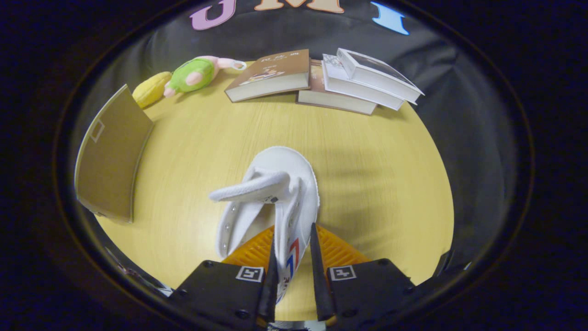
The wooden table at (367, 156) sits 0.226 metres from the camera.
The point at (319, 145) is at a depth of 0.228 metres.
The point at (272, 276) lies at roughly 0.068 metres from the camera.
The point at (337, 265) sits 0.077 metres from the camera.
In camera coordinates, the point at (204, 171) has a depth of 0.197 metres.
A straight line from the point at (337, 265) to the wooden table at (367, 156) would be 0.199 metres long.
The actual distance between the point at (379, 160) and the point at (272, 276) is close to 0.237 metres.
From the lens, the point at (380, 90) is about 0.207 metres away.
